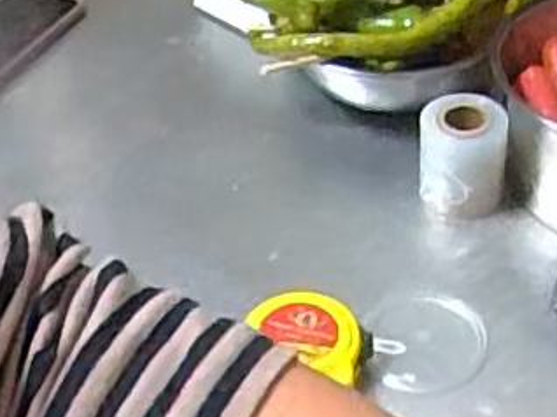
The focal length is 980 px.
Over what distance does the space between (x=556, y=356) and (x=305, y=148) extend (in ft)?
0.807

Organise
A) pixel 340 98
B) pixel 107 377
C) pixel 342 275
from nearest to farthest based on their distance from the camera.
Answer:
pixel 107 377 < pixel 342 275 < pixel 340 98

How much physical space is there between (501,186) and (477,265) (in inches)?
2.26

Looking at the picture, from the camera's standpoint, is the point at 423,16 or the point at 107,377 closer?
the point at 107,377

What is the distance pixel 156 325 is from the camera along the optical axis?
0.254 meters

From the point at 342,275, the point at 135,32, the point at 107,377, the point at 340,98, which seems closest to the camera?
the point at 107,377

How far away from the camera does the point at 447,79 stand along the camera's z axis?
65.9 centimetres

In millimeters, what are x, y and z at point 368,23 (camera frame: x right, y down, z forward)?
(63, -130, 686)

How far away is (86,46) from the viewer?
0.852 metres

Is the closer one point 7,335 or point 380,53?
point 7,335

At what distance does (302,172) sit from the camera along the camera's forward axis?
70.1 cm

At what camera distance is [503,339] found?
1.847 ft

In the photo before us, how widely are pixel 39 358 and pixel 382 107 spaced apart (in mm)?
478

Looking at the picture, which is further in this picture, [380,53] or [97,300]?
[380,53]

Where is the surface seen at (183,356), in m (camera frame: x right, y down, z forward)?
(-0.024, 0.037, 0.249)

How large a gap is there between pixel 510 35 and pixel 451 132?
0.106 m

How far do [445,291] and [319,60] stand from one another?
17.8 centimetres

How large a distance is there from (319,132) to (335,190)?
51 millimetres

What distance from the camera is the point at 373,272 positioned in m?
0.606

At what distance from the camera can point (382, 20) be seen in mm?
679

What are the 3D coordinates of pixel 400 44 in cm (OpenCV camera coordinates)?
(8.2, -11.0, 65.7)

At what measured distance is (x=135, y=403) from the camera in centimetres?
24.1

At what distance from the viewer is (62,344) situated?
249 mm
